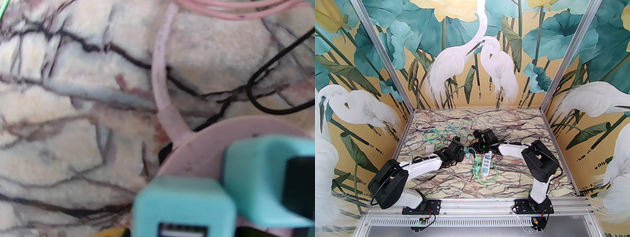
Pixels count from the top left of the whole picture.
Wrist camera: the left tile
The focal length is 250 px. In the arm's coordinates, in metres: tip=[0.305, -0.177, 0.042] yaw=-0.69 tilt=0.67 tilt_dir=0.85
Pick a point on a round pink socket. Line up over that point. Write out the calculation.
Round pink socket: pixel (205, 144)
Going straight down, the gripper lands at: (171, 230)
Error right in the picture ≈ 0.016 m
Error up in the picture ≈ 0.035 m
Picture right, in the arm's axes = (cos(yaw), sin(yaw)) = (cos(-0.69), sin(-0.69)) = (0.771, -0.637)
Picture up, in the arm's axes = (-sin(yaw), cos(yaw)) = (0.637, 0.771)
Move = error right × picture right + error up × picture up = 0.016 × (0.771, -0.637) + 0.035 × (0.637, 0.771) = (0.035, 0.017) m
Goal = tip + move = (0.305, -0.177) + (0.035, 0.017) = (0.340, -0.160) m
Distance to move = √(0.035² + 0.017²) = 0.039 m
Lined up before the move (within 0.02 m)? 0.039 ≥ 0.02, so no
